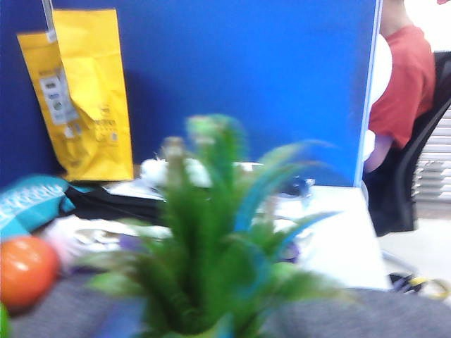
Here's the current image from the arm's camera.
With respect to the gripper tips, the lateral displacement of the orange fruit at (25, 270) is 197 mm left.
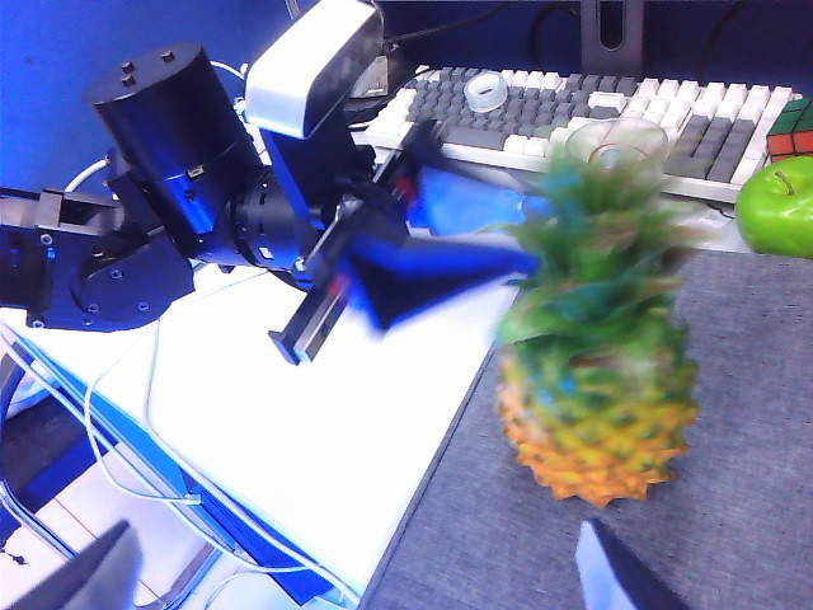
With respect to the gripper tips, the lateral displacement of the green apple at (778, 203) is 270 mm right.
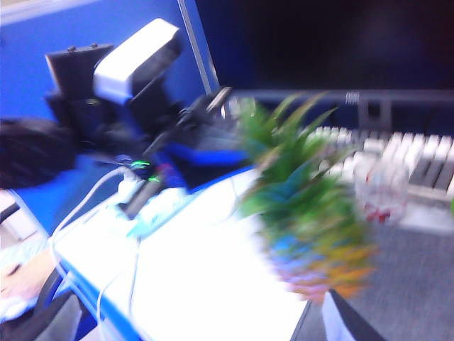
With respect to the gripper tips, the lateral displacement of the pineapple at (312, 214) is 67 mm right.
